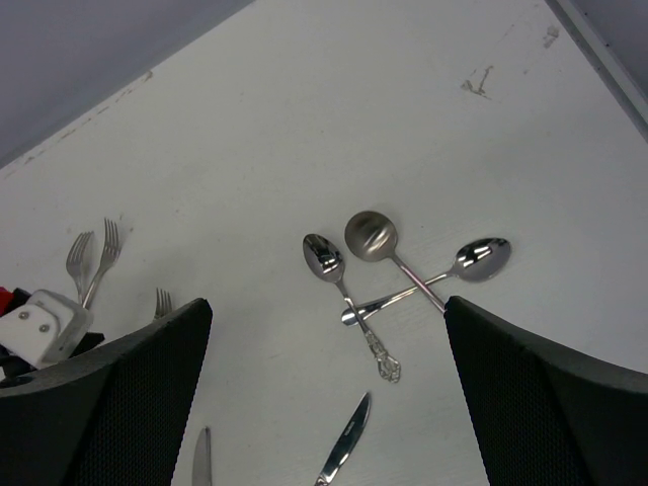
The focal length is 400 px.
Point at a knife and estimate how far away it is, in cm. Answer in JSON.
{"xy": [354, 429], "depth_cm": 37.4}
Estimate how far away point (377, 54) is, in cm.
43.7
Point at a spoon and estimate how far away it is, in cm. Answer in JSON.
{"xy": [325, 260], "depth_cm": 39.0}
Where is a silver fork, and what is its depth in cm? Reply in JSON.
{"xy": [111, 243], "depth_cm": 50.7}
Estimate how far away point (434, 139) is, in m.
0.40
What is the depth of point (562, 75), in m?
0.37
